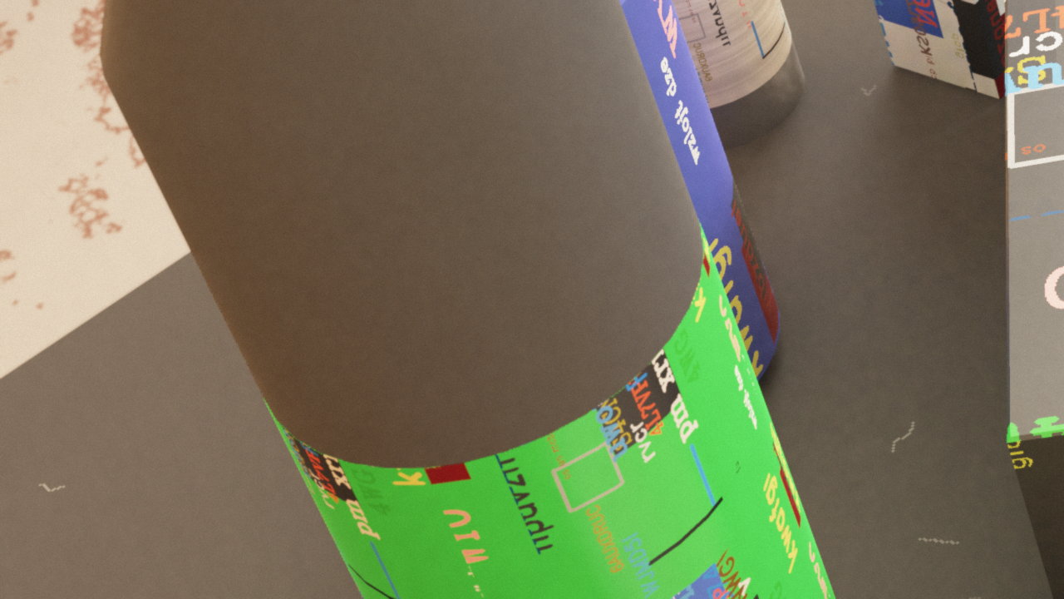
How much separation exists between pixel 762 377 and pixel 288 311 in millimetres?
264

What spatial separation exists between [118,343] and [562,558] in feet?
1.079

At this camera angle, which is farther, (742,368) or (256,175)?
(742,368)

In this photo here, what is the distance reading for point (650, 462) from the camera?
57.2 centimetres

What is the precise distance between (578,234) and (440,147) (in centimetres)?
3.5

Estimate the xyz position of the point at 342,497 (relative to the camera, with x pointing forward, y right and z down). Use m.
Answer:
(0.580, -0.035, 0.036)

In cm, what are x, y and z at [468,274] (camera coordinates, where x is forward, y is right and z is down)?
(53.3, -1.1, -0.4)

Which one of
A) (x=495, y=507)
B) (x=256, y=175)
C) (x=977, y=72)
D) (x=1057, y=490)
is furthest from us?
(x=977, y=72)

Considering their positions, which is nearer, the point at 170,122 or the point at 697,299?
the point at 170,122

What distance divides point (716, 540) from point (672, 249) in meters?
0.061

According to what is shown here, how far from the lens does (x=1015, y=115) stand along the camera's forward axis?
2.335 ft

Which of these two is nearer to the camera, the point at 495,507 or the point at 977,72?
the point at 495,507

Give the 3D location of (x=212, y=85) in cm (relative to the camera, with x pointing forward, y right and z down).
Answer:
(51.5, -5.2, -3.5)

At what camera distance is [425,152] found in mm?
516

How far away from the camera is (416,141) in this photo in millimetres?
515

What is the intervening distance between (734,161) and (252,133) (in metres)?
0.355

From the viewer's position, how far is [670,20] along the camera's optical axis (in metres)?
0.726

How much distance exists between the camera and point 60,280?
2.113m

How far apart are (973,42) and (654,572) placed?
28.8 cm

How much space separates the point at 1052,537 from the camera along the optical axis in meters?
0.654

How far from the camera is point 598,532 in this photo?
1.882 feet

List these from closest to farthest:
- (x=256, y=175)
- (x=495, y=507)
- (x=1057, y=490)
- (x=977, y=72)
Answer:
(x=256, y=175), (x=495, y=507), (x=1057, y=490), (x=977, y=72)

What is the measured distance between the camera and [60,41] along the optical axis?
2339 mm
